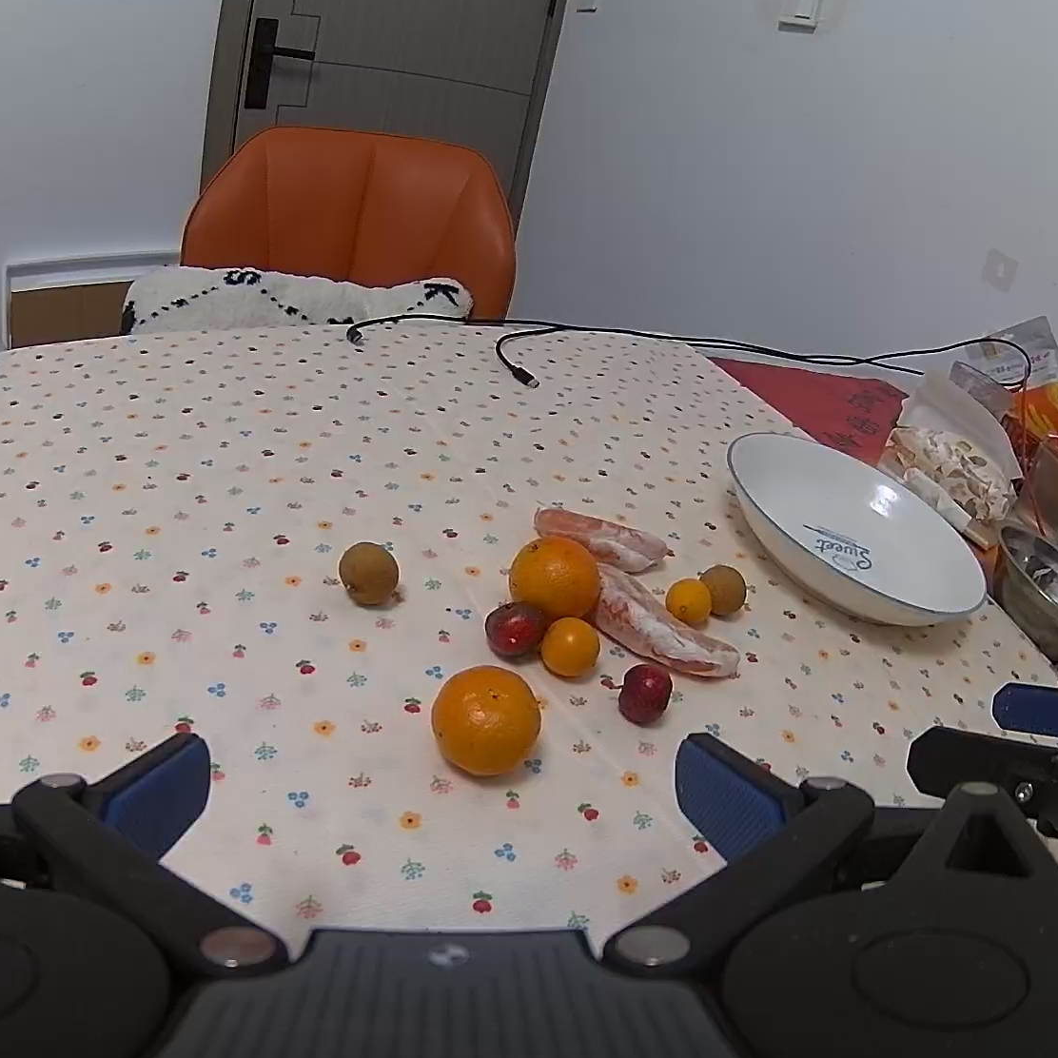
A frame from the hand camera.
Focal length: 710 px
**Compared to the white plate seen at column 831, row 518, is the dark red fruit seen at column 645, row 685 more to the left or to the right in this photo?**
left

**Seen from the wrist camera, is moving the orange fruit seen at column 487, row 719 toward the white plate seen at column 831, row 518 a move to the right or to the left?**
right

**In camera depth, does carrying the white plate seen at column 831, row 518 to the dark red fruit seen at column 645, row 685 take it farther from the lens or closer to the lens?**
closer

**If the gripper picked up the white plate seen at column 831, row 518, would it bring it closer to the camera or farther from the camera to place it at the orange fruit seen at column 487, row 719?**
closer

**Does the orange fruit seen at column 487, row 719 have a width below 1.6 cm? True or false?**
false

